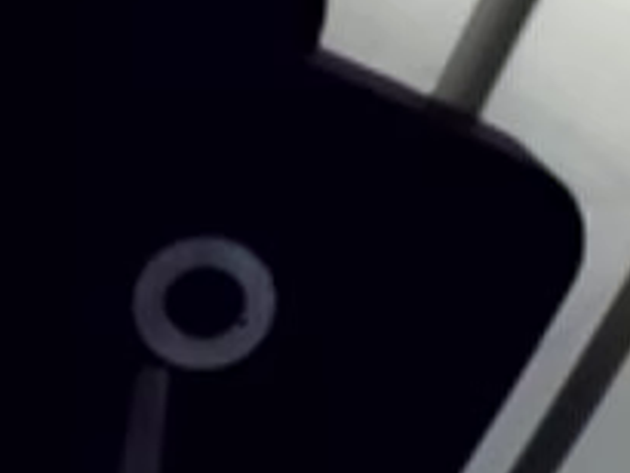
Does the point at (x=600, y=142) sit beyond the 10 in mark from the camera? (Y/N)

N

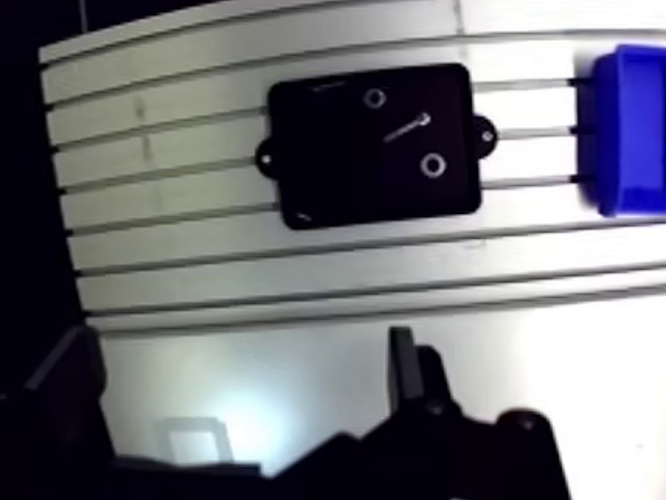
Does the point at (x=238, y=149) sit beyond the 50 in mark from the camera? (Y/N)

N

